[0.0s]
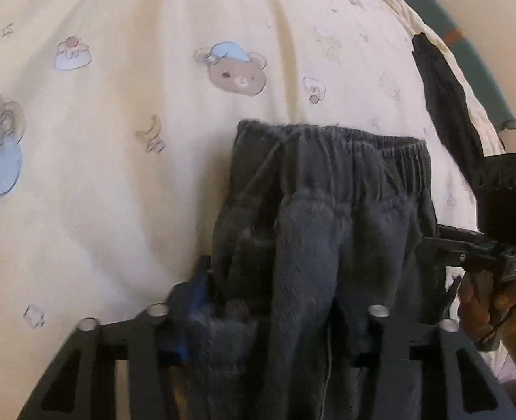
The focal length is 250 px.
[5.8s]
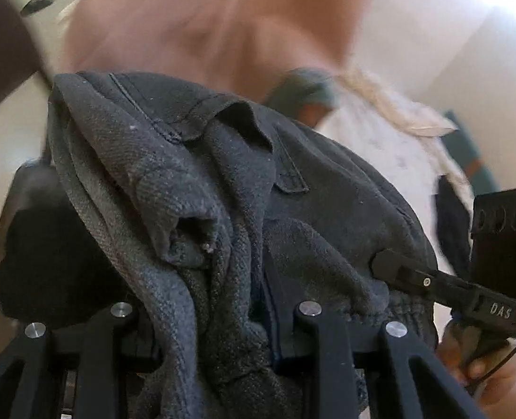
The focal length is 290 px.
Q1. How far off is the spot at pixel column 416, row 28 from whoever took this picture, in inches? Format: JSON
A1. {"result_in": 52.7}

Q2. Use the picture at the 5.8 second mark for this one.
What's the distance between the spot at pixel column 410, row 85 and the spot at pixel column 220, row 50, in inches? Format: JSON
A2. {"result_in": 69.5}

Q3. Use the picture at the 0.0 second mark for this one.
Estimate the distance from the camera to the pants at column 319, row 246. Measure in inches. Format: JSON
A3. {"result_in": 3.9}

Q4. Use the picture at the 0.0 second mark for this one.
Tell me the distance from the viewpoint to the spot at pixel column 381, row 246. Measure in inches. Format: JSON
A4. {"result_in": 4.5}

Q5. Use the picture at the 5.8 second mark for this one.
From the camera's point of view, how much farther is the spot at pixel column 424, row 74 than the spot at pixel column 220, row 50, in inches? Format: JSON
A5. {"result_in": 45.6}

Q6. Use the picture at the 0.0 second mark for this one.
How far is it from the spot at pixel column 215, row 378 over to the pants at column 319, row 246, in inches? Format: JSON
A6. {"result_in": 2.7}

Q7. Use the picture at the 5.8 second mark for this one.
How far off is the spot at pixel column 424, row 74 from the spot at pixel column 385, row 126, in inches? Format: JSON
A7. {"result_in": 41.4}

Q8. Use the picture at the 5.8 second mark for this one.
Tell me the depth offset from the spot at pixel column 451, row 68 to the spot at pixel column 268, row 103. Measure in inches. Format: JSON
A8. {"result_in": -42.7}

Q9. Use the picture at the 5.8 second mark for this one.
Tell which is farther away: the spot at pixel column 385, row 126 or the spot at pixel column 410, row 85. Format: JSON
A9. {"result": "spot at pixel column 410, row 85"}

